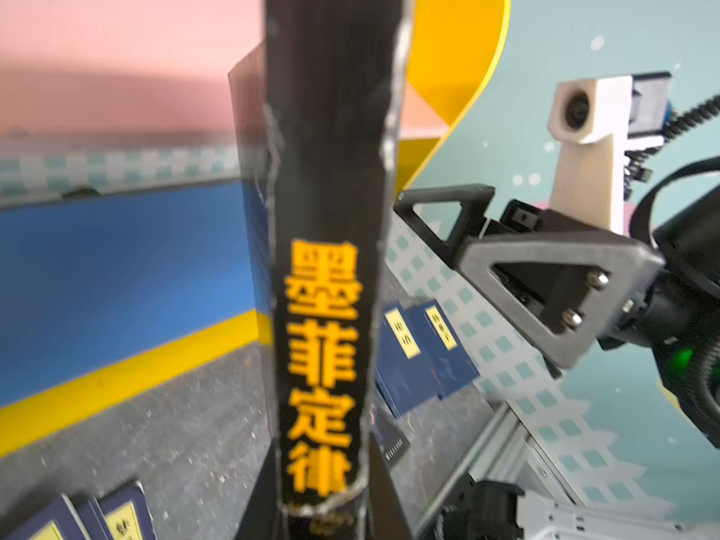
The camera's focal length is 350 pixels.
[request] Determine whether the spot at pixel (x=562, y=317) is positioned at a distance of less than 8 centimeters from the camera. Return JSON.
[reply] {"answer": false}
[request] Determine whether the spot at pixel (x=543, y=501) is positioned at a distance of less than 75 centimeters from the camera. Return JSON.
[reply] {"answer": true}
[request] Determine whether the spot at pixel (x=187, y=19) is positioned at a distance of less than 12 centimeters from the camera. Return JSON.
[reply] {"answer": false}
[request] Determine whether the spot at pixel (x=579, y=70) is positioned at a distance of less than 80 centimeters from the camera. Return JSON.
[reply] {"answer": true}
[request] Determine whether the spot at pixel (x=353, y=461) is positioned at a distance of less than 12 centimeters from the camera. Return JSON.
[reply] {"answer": true}
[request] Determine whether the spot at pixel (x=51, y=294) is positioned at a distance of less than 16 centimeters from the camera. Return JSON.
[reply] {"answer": false}
